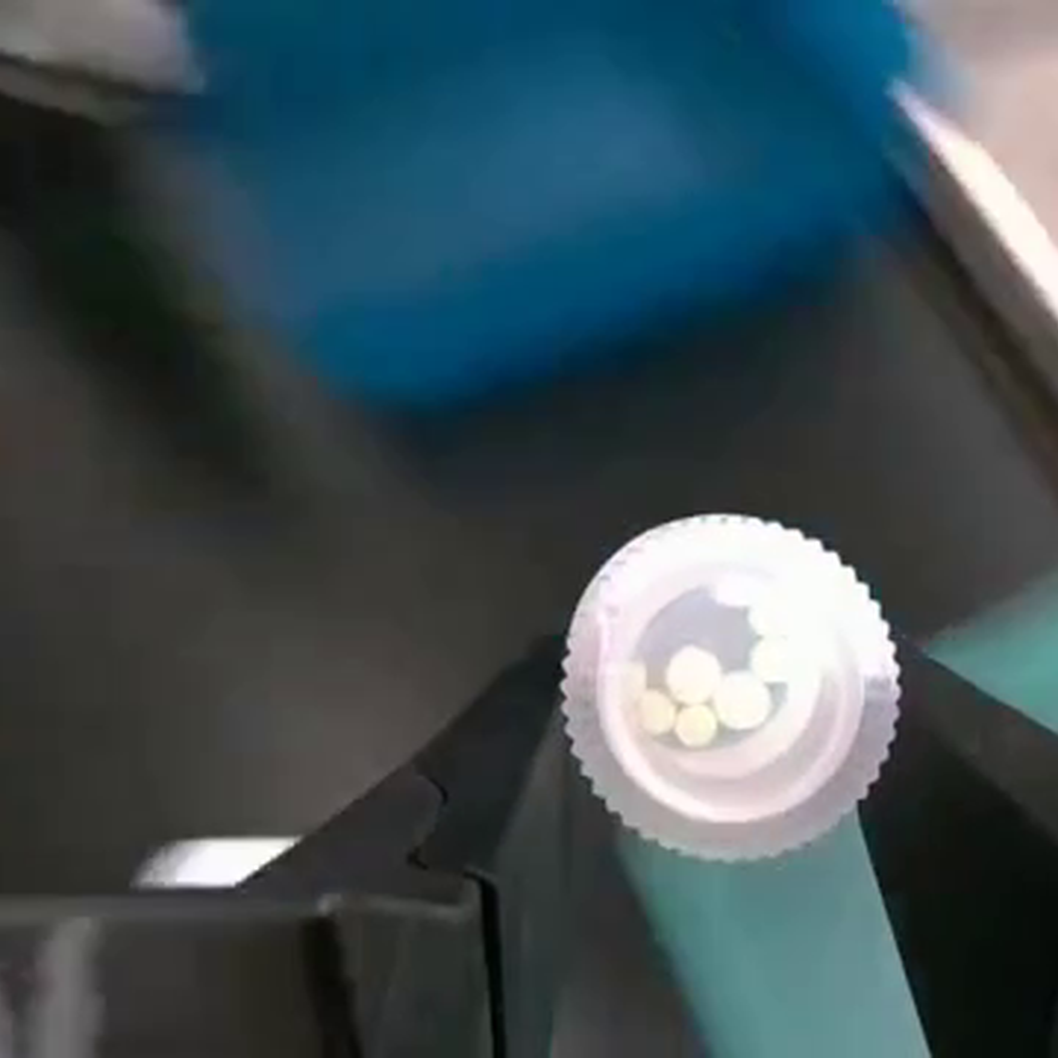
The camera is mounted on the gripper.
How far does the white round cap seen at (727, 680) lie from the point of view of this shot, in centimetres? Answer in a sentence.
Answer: In this image, the depth of the white round cap seen at (727, 680) is roughly 9.4 cm.
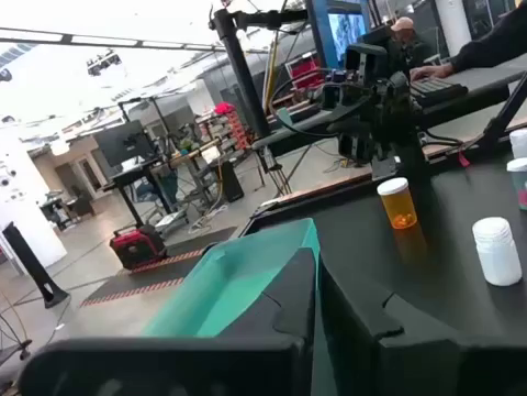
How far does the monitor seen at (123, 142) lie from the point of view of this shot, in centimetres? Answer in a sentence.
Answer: In this image, the depth of the monitor seen at (123, 142) is roughly 365.6 cm.
